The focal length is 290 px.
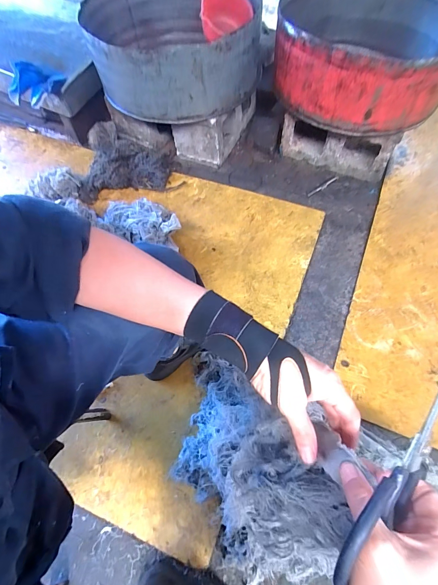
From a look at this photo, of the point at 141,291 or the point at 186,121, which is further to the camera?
the point at 186,121

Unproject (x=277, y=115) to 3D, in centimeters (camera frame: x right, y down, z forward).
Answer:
(22.1, -65.1, 110.5)

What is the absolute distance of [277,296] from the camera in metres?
0.856

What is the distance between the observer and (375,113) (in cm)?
80.9

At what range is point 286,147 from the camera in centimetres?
107.5

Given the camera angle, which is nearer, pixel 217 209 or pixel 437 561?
pixel 437 561

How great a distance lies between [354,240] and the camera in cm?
92.0

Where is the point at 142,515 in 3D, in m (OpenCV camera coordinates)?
(-0.166, 0.490, 0.639)

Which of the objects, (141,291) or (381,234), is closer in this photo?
(141,291)

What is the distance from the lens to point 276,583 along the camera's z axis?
563mm

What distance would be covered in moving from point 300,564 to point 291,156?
116.4 cm

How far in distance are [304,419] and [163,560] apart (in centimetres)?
58.0

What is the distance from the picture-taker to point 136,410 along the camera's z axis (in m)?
0.751

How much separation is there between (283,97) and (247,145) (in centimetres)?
21.8

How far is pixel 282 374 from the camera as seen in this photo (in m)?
0.261

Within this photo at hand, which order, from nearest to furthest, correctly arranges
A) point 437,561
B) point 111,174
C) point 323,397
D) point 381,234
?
1. point 437,561
2. point 323,397
3. point 381,234
4. point 111,174

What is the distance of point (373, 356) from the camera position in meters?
0.751

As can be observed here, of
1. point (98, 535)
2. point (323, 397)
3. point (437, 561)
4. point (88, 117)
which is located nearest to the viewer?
point (437, 561)

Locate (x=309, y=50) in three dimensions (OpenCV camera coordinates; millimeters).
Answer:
(240, -634, 785)

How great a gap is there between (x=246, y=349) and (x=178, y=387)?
557 mm

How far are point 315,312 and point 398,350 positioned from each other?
238 millimetres

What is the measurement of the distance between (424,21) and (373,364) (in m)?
1.079

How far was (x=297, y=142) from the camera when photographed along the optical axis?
1088 millimetres
